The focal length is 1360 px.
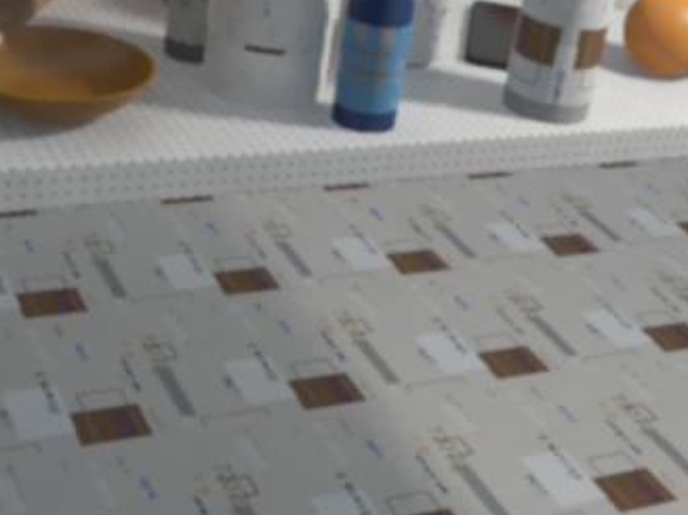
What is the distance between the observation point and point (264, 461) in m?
1.699

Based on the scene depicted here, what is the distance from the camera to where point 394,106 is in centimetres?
92.6

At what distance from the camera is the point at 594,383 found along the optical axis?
1960mm

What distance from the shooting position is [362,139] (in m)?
0.915

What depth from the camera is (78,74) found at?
0.929 metres

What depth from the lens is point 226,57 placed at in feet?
3.054

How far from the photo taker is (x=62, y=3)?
1.073 m

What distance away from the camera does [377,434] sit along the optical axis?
70.14 inches
